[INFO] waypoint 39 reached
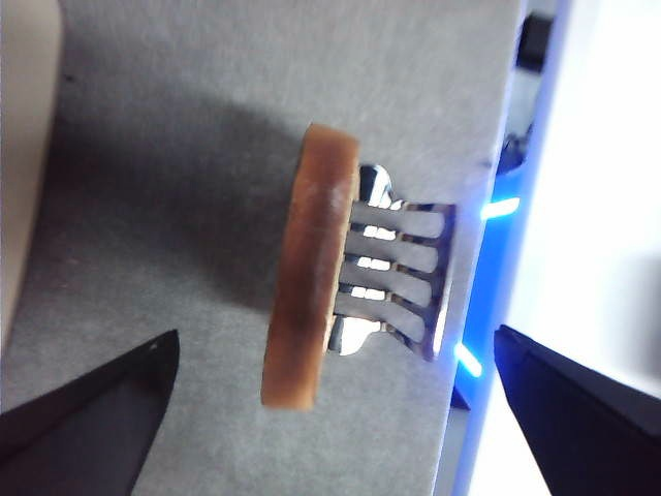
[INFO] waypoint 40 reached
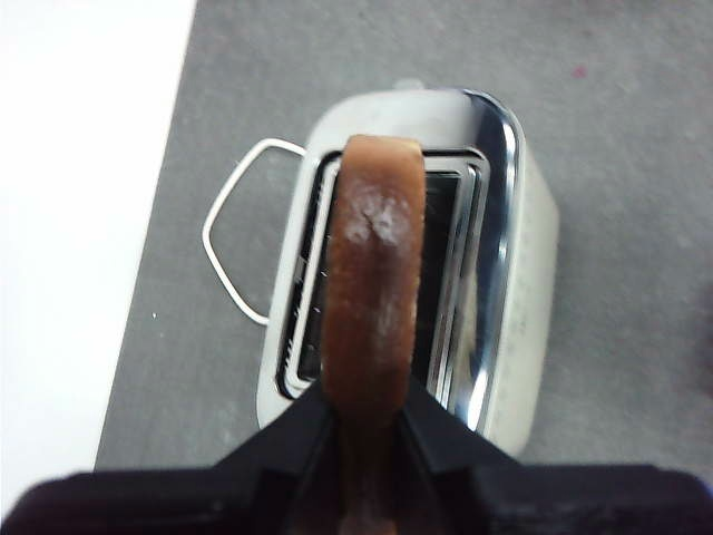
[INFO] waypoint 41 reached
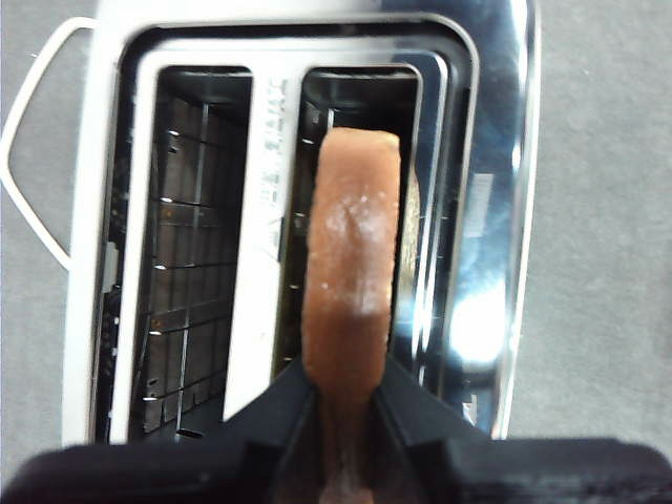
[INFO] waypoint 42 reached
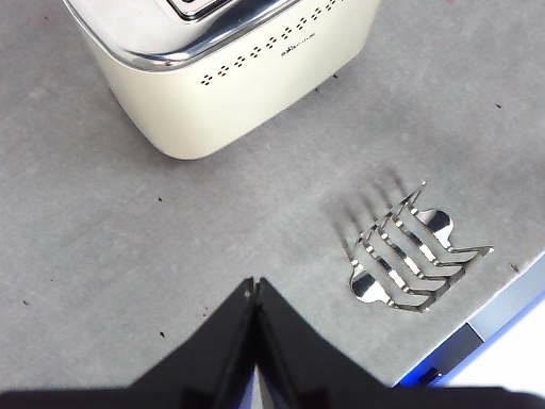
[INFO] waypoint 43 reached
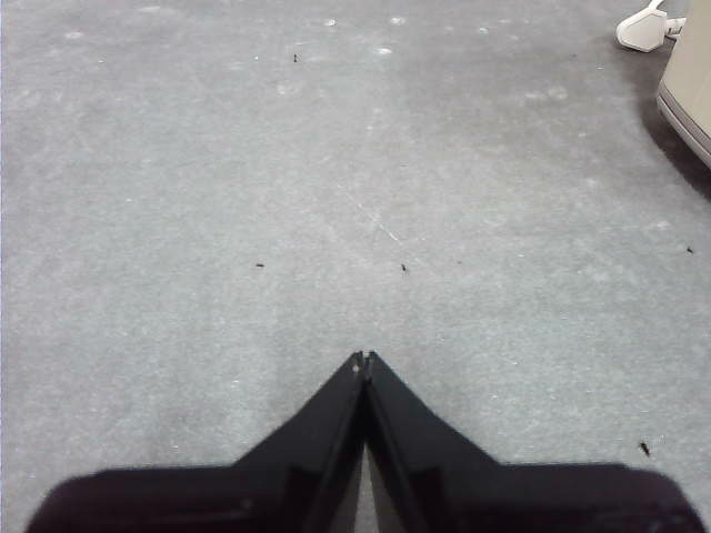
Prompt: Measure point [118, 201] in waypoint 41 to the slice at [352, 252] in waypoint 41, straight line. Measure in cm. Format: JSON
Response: {"result_cm": 11.8}

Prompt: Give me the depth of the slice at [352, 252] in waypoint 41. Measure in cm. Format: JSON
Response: {"result_cm": 8.7}

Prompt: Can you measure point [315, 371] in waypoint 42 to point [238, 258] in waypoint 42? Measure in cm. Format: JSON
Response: {"result_cm": 36.1}

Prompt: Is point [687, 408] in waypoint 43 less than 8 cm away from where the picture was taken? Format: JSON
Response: {"result": false}

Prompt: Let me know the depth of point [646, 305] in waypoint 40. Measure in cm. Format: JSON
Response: {"result_cm": 40.4}

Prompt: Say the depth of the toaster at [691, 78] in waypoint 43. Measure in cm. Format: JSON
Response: {"result_cm": 29.3}

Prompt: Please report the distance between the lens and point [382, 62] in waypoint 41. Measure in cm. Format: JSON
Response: {"result_cm": 14.3}

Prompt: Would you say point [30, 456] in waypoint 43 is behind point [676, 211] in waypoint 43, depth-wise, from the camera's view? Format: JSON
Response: {"result": false}

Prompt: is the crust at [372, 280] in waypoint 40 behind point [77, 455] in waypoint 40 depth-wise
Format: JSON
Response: {"result": false}

